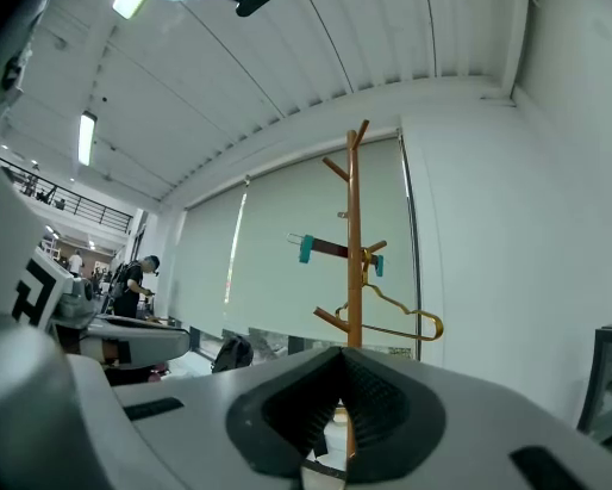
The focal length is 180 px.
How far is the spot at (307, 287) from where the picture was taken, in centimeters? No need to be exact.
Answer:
131
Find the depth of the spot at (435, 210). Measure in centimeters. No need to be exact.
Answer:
82
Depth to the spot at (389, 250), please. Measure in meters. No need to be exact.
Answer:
1.07
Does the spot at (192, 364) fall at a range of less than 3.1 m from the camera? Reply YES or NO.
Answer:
YES
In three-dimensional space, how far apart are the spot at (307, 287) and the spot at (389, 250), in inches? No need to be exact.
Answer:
25
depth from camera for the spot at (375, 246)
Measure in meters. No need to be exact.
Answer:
0.43
